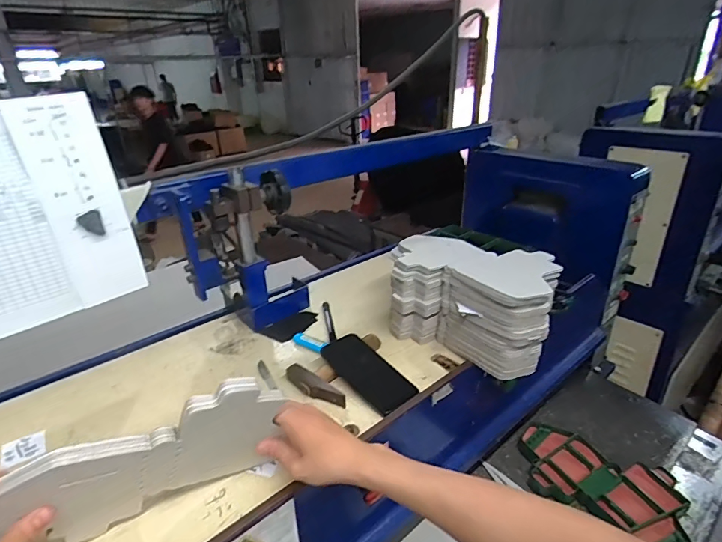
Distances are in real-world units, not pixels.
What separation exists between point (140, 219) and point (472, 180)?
965mm

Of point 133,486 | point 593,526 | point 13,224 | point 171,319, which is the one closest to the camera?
point 593,526

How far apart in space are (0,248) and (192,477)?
1.339 feet

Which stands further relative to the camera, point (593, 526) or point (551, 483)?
point (551, 483)

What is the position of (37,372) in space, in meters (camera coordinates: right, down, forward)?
(-1.289, 0.404, 1.716)

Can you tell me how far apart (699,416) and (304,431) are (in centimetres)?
263.5

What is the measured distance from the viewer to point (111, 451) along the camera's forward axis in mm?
388

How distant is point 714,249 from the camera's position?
1523 mm

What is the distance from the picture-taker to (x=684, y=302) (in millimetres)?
1501

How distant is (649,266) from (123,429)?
167.5 cm

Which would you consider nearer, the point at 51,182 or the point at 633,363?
the point at 51,182

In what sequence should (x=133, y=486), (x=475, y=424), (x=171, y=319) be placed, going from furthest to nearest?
(x=171, y=319) → (x=475, y=424) → (x=133, y=486)

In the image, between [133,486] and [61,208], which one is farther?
[61,208]

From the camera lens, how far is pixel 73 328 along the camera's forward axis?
5.881 ft

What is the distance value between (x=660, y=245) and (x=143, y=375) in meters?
1.621

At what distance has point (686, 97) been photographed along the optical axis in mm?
1922

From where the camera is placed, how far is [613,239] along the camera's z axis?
1.023 m

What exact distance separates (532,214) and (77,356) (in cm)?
185.2

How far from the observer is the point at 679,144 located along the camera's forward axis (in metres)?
1.225

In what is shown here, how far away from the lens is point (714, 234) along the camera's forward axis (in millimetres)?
1468

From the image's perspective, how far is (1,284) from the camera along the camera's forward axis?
1.969 feet

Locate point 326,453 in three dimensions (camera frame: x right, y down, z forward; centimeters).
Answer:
(-3.8, 19.8, 46.8)

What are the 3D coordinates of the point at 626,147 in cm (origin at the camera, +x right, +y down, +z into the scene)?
(87.3, -40.5, 141.7)
